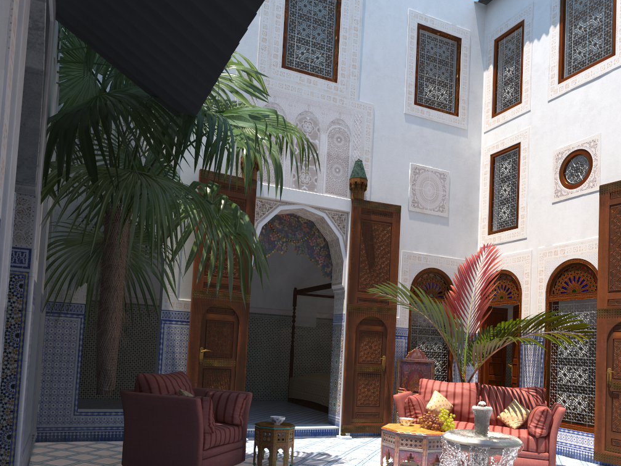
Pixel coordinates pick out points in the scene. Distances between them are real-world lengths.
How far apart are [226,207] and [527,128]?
3.83 meters

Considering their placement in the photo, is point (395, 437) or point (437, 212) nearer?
point (395, 437)

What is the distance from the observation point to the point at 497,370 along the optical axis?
6220mm

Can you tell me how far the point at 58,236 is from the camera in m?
4.33

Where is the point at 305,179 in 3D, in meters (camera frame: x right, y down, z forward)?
(-0.05, -0.55, 5.78)

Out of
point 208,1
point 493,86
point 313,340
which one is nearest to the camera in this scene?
point 208,1

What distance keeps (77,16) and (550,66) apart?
16.1 ft

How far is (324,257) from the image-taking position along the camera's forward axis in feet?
19.8

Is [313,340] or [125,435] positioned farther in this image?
[313,340]

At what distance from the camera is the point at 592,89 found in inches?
217

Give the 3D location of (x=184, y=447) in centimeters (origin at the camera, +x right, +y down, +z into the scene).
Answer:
(-82, 139, 337)

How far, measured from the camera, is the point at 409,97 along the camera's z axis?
6.51 m

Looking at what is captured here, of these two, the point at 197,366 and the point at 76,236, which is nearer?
the point at 76,236

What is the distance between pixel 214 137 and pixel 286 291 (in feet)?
11.6

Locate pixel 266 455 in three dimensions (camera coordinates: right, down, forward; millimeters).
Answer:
(-363, 1834, 4273)

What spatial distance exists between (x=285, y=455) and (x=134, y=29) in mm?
2844

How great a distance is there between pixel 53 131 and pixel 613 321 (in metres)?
4.54

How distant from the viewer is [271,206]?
18.3ft

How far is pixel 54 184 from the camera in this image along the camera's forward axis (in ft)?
9.18

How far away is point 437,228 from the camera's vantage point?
6386mm

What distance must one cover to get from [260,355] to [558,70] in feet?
17.4

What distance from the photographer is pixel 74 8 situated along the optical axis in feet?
9.30

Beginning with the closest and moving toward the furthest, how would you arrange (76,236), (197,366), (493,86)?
(76,236) → (197,366) → (493,86)
